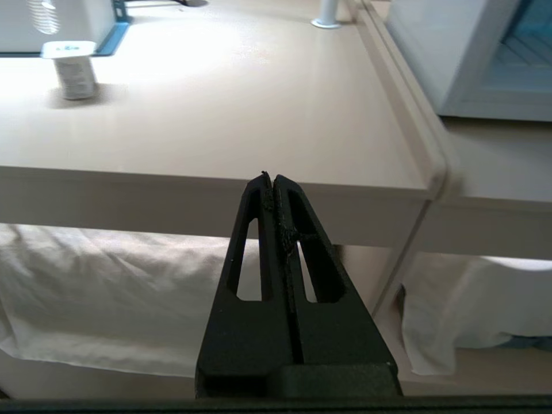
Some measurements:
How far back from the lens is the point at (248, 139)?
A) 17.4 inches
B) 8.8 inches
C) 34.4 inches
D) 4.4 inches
A)
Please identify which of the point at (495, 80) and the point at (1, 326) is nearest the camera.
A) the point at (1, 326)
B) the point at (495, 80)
B)
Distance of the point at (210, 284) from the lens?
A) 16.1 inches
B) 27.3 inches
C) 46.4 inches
B)
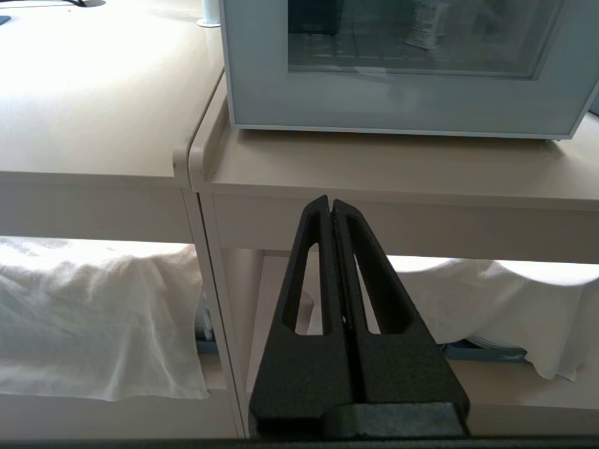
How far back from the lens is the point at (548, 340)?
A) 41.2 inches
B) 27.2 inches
B)
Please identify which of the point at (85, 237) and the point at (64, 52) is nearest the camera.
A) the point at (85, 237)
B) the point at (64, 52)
A)
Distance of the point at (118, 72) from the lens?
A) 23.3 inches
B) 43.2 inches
A)
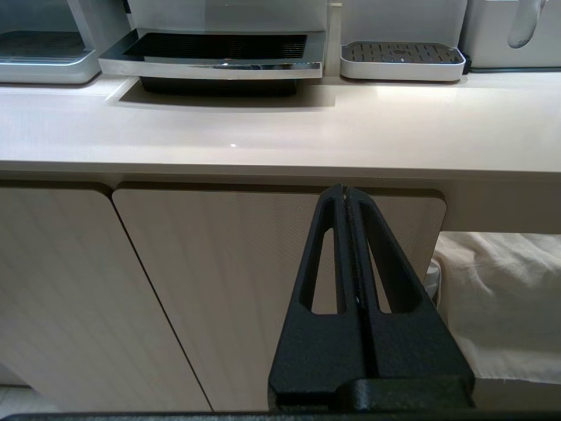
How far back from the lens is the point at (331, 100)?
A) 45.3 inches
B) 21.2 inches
B)
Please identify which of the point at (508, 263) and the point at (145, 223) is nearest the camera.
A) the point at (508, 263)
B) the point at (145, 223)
B)
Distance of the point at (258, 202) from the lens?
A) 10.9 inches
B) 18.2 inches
B)
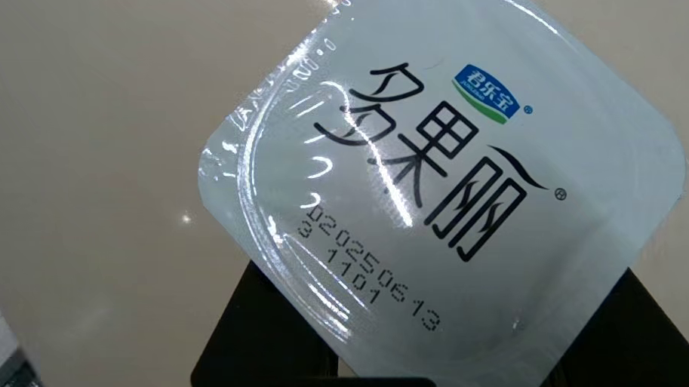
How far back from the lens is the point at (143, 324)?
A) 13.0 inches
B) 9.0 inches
B)
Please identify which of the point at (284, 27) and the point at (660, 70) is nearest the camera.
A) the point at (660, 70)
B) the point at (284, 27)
A)
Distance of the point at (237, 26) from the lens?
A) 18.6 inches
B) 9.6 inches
B)
